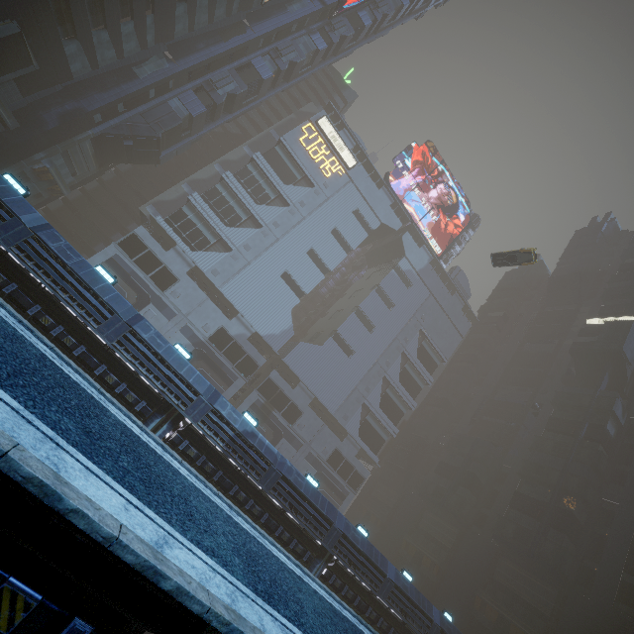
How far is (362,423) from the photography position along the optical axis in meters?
52.5

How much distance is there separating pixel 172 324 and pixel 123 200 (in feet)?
91.8

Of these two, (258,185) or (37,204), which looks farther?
(258,185)

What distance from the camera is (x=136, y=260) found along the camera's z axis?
3959 centimetres

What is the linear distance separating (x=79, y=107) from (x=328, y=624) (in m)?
43.7

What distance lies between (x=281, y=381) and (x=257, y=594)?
42451 mm

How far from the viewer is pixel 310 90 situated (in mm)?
70125

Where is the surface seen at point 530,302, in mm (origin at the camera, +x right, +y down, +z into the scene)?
(48445, -3260, 71938)

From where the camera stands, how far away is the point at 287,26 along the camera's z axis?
43719 mm

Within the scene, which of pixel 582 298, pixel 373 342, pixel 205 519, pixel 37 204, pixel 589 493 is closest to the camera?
pixel 205 519

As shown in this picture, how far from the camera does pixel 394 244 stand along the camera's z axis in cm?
6109

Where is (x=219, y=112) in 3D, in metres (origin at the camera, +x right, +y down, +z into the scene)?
(-13.17, -27.61, 42.78)

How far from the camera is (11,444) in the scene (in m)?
2.86

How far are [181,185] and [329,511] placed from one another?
1770 inches

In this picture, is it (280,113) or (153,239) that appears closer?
(153,239)

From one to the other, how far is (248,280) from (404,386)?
33318 millimetres

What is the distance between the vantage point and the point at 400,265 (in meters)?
58.4

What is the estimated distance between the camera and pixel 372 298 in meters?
55.0

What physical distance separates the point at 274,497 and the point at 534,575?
1406 inches

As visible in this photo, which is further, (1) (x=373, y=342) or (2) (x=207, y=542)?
(1) (x=373, y=342)

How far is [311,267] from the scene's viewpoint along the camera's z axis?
50281 mm

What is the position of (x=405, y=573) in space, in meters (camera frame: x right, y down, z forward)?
(6.82, 19.69, 24.38)

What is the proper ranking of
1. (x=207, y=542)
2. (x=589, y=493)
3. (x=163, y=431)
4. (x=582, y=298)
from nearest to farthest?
(x=207, y=542) → (x=163, y=431) → (x=589, y=493) → (x=582, y=298)
